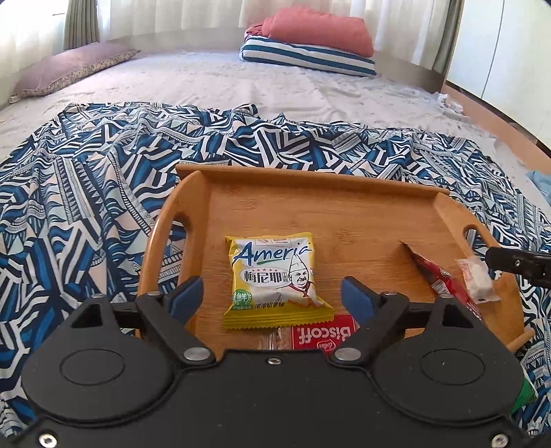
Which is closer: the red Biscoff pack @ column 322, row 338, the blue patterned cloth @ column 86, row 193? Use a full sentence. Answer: Of the red Biscoff pack @ column 322, row 338 and the blue patterned cloth @ column 86, row 193, the lower depth value goes to the red Biscoff pack.
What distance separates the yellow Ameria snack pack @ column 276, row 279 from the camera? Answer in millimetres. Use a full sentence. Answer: Measured from the camera, the yellow Ameria snack pack @ column 276, row 279 is 182 mm away.
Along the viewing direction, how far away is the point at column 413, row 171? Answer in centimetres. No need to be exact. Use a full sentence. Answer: The range from the camera to the point at column 413, row 171 is 40 cm.
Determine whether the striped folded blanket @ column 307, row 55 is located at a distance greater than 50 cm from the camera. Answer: yes
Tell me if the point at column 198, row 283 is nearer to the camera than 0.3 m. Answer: yes
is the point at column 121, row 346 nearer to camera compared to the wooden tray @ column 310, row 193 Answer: yes
